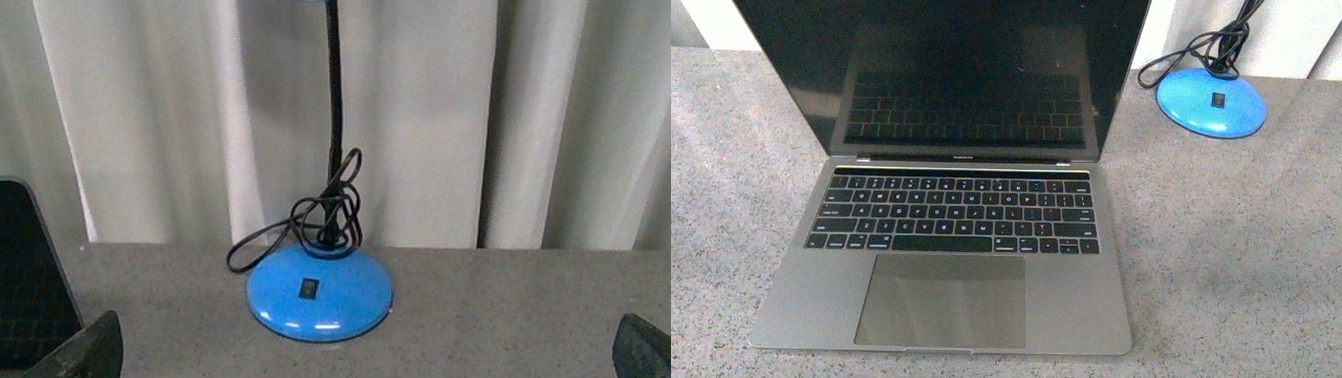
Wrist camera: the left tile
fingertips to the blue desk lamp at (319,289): 44.6cm
